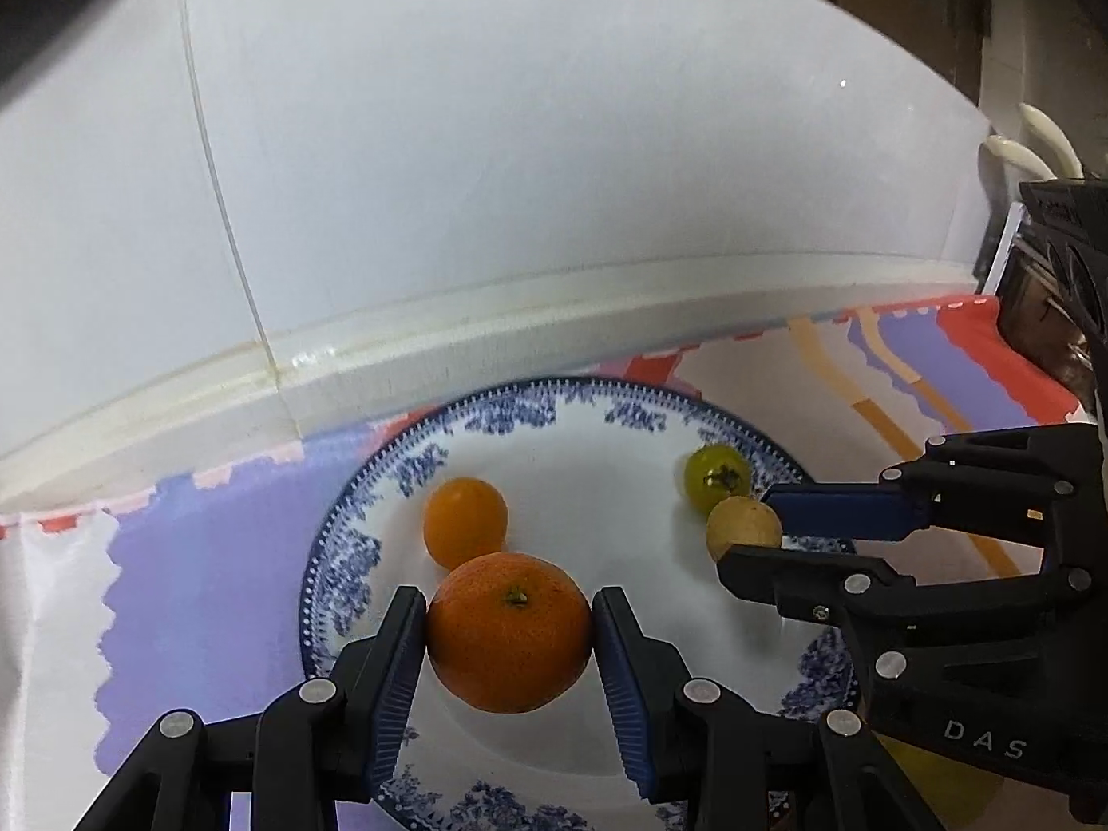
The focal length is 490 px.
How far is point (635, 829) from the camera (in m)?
0.11
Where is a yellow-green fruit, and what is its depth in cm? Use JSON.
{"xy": [738, 521], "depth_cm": 13.8}
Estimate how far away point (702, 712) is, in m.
0.07
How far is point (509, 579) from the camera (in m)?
0.11
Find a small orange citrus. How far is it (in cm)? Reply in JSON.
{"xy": [507, 622], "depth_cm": 10.0}
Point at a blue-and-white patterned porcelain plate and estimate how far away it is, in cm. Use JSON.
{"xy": [534, 798], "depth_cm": 12.2}
